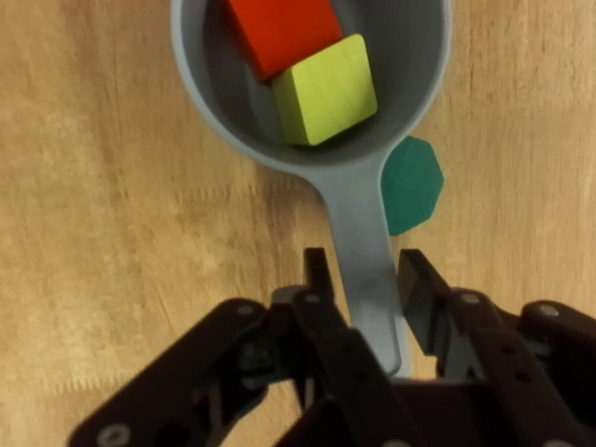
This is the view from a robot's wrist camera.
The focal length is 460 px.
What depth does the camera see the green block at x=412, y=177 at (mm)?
It's about 165 millimetres away.

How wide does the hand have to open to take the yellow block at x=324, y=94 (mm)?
About 27 millimetres across.

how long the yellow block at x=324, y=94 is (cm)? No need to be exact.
My estimate is 4 centimetres.

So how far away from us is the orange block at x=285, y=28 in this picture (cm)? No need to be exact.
Depth: 16 centimetres.

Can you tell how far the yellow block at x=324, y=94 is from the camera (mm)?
The camera is 158 millimetres from the yellow block at x=324, y=94.

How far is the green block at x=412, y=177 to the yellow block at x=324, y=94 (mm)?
Around 44 millimetres, point to point.

